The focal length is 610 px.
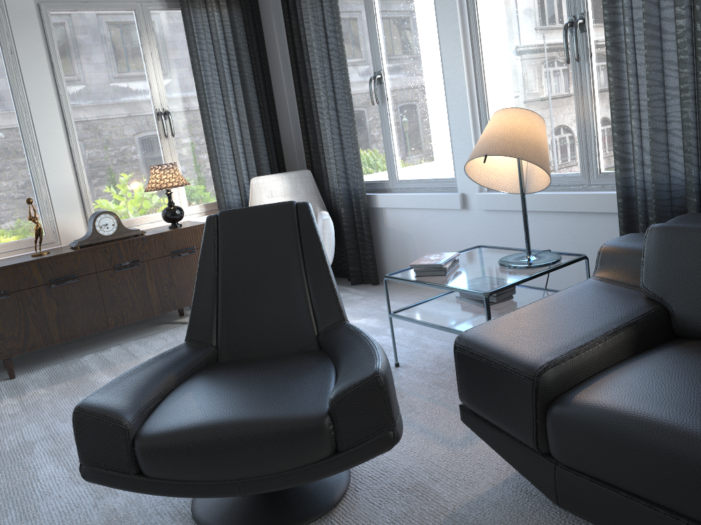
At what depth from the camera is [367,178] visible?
163 inches

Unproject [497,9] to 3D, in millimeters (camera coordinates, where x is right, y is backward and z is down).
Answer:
(717, -2961, -1116)

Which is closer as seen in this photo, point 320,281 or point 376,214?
point 320,281

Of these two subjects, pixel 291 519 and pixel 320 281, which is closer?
pixel 291 519

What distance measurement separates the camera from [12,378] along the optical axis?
10.6ft

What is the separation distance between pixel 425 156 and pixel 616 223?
1.29 metres

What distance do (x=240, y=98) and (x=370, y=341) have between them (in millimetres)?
2930

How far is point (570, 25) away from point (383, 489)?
2.03m

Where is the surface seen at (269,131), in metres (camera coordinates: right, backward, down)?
(-0.59, -4.42, -0.78)

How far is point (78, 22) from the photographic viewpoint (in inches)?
148

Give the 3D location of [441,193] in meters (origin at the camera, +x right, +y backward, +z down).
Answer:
(0.52, -3.48, -0.26)

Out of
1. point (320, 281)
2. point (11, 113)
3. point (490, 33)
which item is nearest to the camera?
point (320, 281)

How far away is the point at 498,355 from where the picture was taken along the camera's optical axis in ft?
5.05

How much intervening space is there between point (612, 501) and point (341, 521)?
69 cm

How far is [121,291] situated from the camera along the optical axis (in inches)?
138

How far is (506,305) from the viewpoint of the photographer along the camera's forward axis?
246 centimetres

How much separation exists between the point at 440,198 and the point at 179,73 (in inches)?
79.6

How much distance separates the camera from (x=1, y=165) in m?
3.57

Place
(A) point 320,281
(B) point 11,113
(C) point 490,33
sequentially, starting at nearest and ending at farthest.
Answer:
(A) point 320,281, (C) point 490,33, (B) point 11,113

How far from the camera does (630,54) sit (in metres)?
2.29

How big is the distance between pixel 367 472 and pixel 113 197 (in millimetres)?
2807

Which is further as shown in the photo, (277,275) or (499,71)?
(499,71)

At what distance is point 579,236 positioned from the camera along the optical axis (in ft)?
9.14
